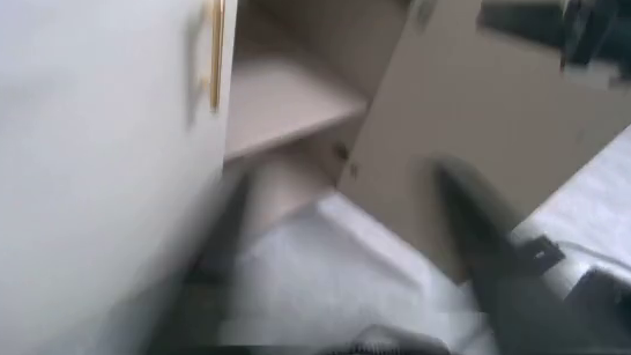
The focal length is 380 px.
camera-to-spot at <119, 6> distance (cm)	35
the spot at <247, 1> camera distance (cm)	101
the spot at <117, 209> distance to camera (cm)	54
the spot at <62, 207> observed depth (cm)	47
foreground pick, the spot at <302, 222> vs the spot at <28, 131>	spot at <28, 131>
distance from the spot at <62, 207> to the spot at <28, 131> (cm)	13
the spot at <333, 20> observed depth (cm)	86
